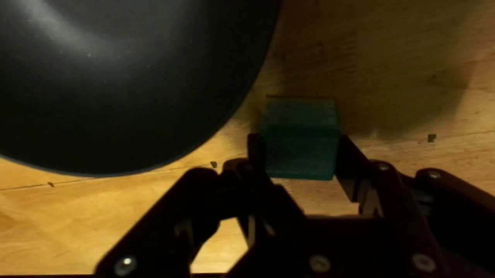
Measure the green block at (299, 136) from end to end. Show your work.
Real size ≈ 4.4 cm
Edges: (297, 178), (301, 99)
Size in pixels = √((301 - 297)² + (178 - 99)²) = 79 px
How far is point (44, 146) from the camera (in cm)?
12.9
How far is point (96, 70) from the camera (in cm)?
15.5
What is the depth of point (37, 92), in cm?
14.4
